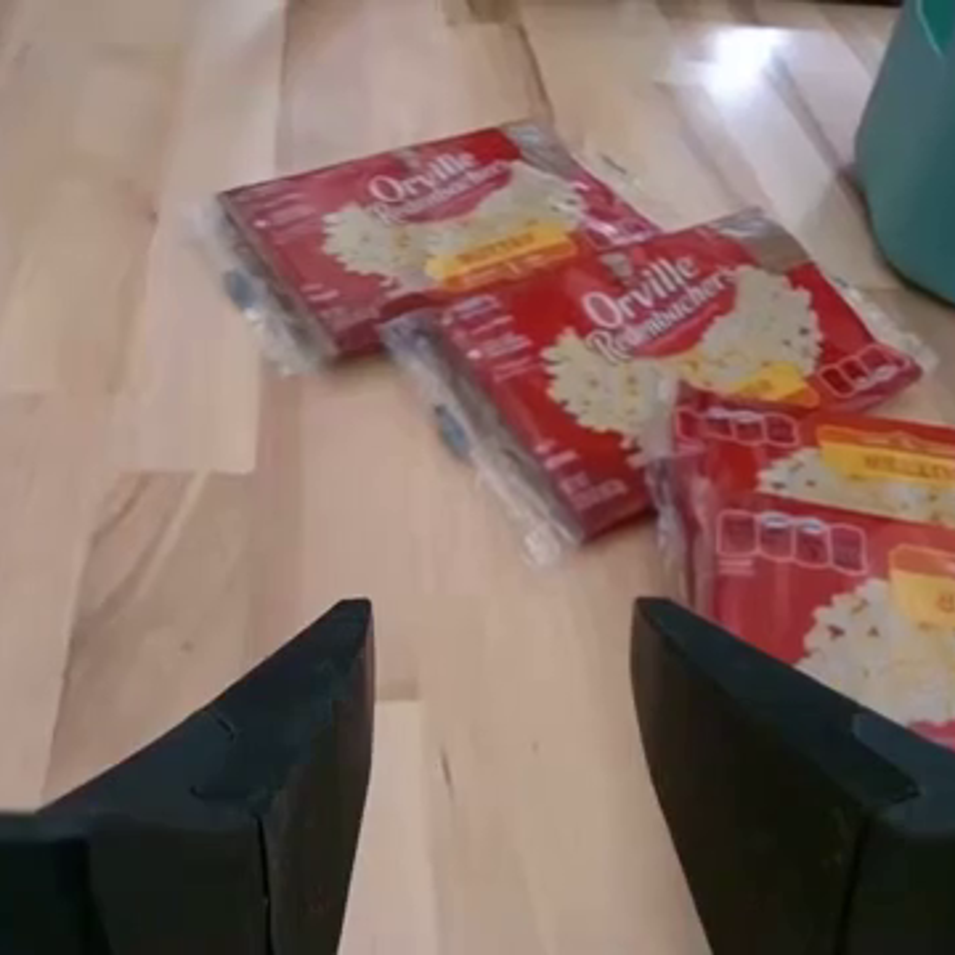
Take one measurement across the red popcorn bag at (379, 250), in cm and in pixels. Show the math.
Physical size ≈ 17.1 cm
Endpoints: (229, 288), (615, 192)
Size in the image = sqrt((615 - 229)^2 + (288 - 192)^2) = 398 px
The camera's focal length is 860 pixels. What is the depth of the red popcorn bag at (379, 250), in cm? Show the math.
Distance from the camera = focal length * physical size / size in the image = 860 * 17.1 / 398 = 36.9 cm
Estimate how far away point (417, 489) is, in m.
0.273
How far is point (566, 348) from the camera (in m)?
0.301
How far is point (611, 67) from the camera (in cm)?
48.1
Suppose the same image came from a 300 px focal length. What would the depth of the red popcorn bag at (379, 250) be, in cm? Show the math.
Distance from the camera = focal length * physical size / size in the image = 300 * 17.1 / 398 = 12.9 cm
